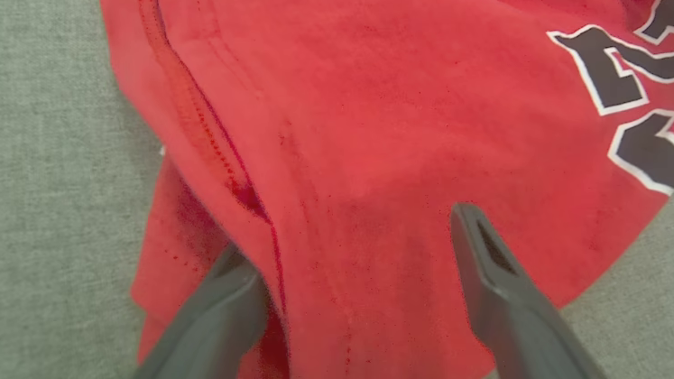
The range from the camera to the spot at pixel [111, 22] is 5.7 in.
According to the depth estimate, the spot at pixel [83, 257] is 4.3 in from the camera.
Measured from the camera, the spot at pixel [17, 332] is 3.8 in away.
